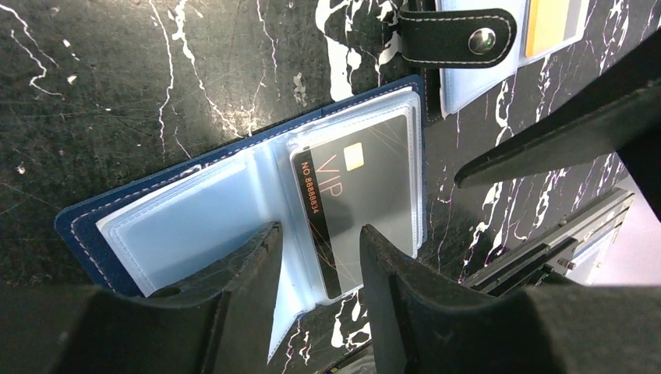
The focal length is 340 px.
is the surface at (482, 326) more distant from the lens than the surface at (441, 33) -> Nope.
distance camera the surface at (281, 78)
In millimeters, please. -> 129
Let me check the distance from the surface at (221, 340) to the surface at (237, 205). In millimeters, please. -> 69
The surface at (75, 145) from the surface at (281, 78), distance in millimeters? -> 71
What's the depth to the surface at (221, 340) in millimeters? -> 66
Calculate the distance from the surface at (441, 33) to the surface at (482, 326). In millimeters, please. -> 122
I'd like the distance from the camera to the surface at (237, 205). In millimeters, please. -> 130
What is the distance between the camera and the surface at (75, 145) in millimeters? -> 99
